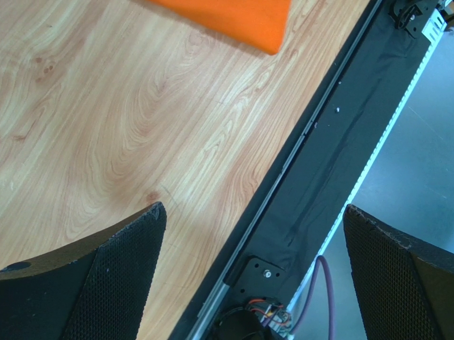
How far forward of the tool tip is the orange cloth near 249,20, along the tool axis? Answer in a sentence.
Measured along the approach axis, the fingertips are short of the orange cloth near 249,20 by 30.1 cm.
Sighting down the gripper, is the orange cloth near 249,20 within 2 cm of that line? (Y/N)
N
